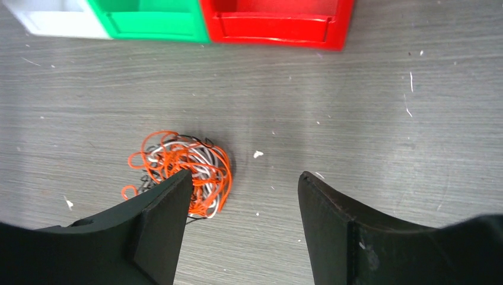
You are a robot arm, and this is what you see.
Query: Which side edge, right or left, could the green rectangular plastic bin located at (168, 20) reach only after the longer sideways trip?
Result: right
Query: After the wrist spins the camera 360 degrees about its viewing axis, where does the green rectangular plastic bin located at (168, 20) appear, left or right?
Result: left
